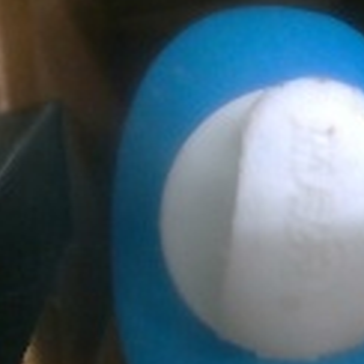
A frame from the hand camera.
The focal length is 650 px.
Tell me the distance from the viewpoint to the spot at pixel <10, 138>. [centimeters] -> Approx. 8.7 centimeters.
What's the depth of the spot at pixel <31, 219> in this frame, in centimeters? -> Approx. 8.7 centimeters.
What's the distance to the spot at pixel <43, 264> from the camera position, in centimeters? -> Approx. 9.1 centimeters.
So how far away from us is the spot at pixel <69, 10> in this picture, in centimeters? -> Approx. 16.8 centimeters.
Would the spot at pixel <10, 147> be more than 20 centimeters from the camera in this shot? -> No.
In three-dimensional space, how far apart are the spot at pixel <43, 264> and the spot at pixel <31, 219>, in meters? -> Approx. 0.007 meters.
